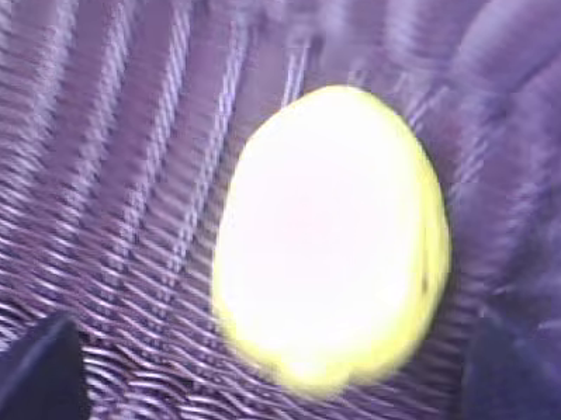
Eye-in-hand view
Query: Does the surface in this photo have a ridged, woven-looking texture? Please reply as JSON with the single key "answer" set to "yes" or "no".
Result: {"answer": "yes"}
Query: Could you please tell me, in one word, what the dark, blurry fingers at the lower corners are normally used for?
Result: Gripping
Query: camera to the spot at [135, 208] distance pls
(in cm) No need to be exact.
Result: The spot at [135, 208] appears at a camera distance of 27 cm.
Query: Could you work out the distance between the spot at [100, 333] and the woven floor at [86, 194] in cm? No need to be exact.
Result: A straight line from the spot at [100, 333] to the woven floor at [86, 194] would be 6 cm long.
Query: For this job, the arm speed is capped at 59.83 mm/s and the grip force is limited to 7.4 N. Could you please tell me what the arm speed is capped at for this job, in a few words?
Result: 59.83 mm/s
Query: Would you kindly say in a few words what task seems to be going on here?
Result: Picking up a rounded yellow object
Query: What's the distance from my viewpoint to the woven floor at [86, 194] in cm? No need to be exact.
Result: The distance between the lens and the woven floor at [86, 194] is 28 cm.
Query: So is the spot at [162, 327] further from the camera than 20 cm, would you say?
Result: yep
